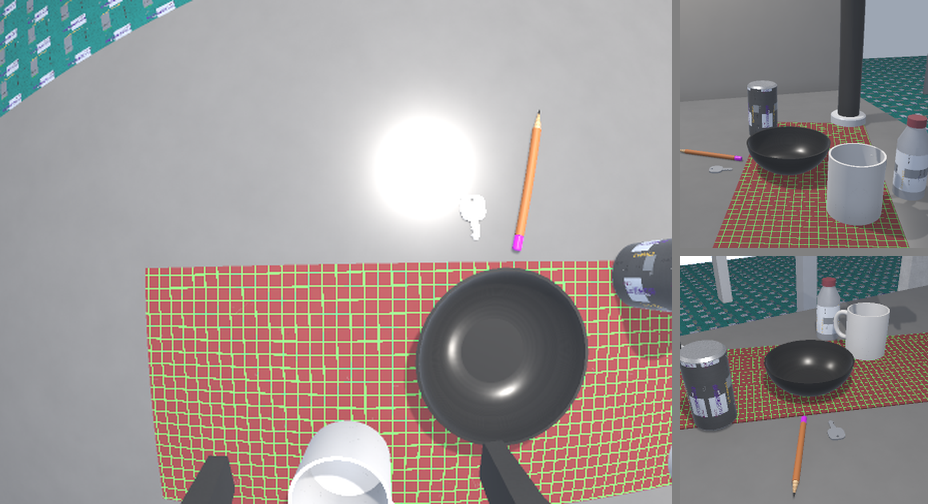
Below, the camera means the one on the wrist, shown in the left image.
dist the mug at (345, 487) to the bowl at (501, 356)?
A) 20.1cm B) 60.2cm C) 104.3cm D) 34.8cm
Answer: A
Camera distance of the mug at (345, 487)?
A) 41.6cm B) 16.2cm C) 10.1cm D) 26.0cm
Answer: A
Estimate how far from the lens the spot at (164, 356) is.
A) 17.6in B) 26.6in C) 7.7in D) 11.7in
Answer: A
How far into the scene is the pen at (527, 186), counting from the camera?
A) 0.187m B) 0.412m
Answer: B
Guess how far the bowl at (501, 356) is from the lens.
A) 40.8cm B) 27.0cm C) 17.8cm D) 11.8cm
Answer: A
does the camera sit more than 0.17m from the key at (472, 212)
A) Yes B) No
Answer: A
